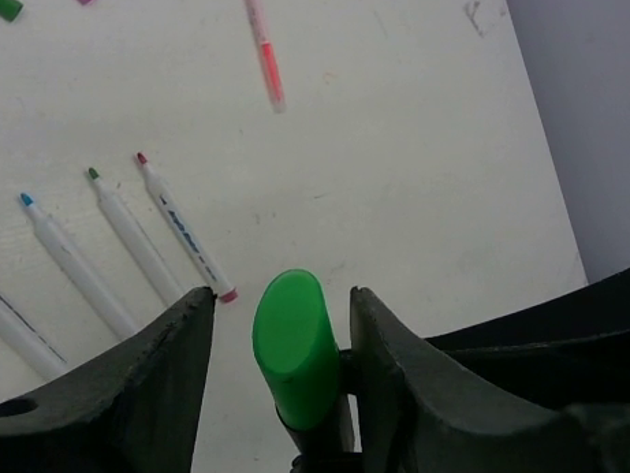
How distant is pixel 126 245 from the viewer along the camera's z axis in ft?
1.07

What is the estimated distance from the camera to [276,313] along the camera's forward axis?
123 mm

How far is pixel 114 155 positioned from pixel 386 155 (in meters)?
0.24

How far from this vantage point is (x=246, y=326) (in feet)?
1.21

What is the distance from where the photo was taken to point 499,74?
63.0 cm

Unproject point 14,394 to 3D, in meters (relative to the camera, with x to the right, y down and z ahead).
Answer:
(-0.156, 0.082, 0.279)

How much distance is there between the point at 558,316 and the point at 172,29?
1.059 ft

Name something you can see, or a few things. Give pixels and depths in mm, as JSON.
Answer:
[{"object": "pink pen", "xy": [257, 15], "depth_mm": 409}, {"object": "bright green pen cap", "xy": [293, 345], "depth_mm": 118}]

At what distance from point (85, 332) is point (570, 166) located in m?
0.65

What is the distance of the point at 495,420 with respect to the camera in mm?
65

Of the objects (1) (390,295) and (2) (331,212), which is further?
(1) (390,295)

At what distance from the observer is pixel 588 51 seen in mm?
664

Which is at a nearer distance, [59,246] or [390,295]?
[59,246]

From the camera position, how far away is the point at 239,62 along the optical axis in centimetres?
39.8

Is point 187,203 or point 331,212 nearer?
point 187,203

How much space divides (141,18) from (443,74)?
0.33 metres

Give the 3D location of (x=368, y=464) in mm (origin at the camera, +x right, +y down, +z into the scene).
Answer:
(12, 51, 123)

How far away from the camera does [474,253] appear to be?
542 mm
